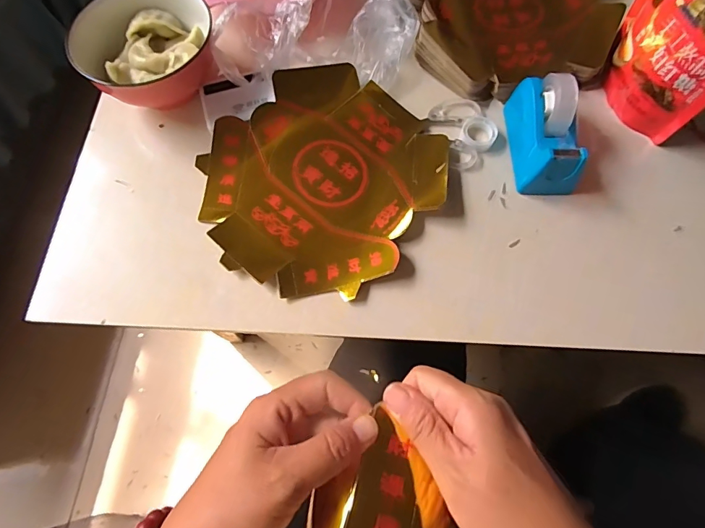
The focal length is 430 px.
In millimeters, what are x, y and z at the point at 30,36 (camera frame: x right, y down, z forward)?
(-639, -452, 803)

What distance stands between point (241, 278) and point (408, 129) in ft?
0.757

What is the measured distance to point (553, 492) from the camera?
22.4 centimetres

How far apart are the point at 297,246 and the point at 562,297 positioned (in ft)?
0.813

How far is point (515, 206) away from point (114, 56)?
445 mm

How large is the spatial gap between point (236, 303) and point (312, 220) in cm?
10.5

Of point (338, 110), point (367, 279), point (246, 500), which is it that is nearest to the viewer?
point (246, 500)

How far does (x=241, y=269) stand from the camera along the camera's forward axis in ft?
1.302

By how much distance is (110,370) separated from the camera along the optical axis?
0.894 metres

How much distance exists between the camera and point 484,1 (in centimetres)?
49.4

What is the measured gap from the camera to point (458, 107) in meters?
0.459

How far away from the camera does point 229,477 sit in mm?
236

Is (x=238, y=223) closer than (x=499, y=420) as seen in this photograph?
No

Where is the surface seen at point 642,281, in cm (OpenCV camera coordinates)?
(26.8, 1.5, 40.4)

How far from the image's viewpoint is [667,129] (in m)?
0.427

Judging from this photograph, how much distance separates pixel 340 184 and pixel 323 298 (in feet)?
0.390

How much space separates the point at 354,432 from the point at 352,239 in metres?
0.193

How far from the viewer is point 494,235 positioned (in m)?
0.416

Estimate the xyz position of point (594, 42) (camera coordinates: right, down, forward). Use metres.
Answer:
(0.263, -0.241, 0.455)

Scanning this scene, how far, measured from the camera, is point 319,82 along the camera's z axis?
45.0 cm

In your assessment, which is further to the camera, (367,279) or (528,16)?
(528,16)

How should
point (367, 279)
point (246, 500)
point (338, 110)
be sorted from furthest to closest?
1. point (338, 110)
2. point (367, 279)
3. point (246, 500)
